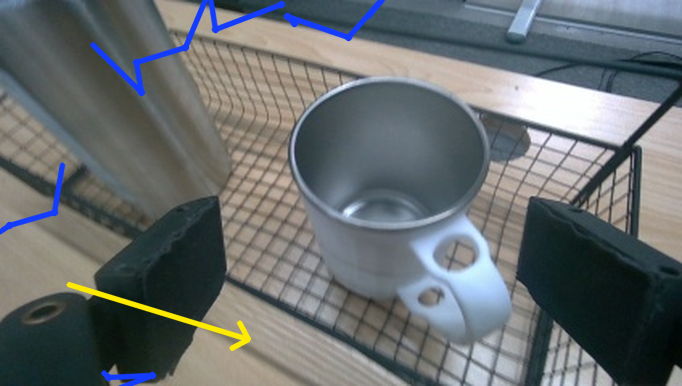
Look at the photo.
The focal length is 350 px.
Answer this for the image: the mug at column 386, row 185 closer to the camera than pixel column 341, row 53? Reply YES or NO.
YES.
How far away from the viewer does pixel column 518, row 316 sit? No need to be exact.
204 mm.
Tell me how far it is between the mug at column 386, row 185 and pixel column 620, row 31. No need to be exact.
1640 mm.
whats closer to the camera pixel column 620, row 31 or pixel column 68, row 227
Pixel column 68, row 227.
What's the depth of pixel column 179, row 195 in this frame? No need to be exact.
244 mm.
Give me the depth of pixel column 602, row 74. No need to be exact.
1229 mm.
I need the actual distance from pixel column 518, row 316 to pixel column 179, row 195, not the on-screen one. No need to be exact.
232 mm.
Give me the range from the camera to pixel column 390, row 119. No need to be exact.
197 mm.
